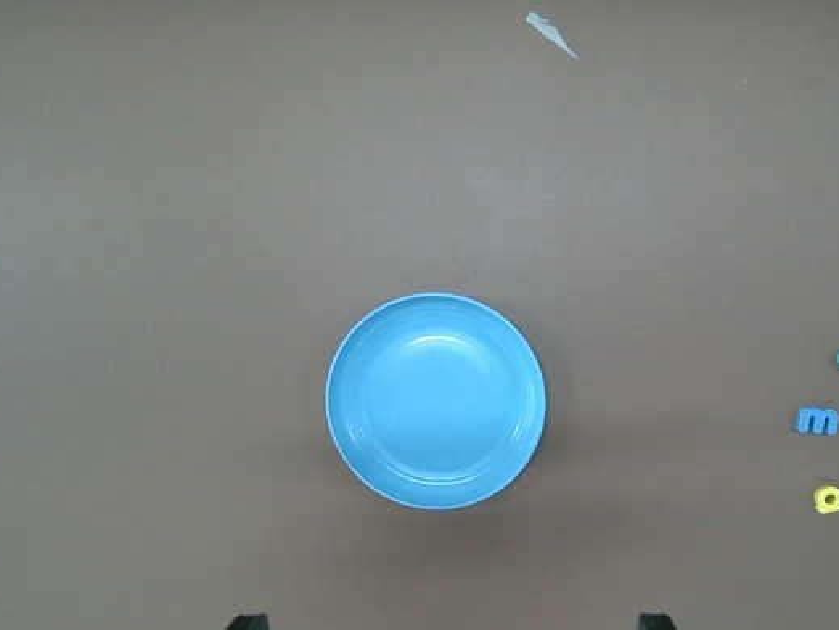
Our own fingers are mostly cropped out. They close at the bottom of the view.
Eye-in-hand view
fingertip offset to the round mid-blue glossy plate @ (434, 386) (meters; count right and up and forward as positive): -0.05, +0.03, +0.42
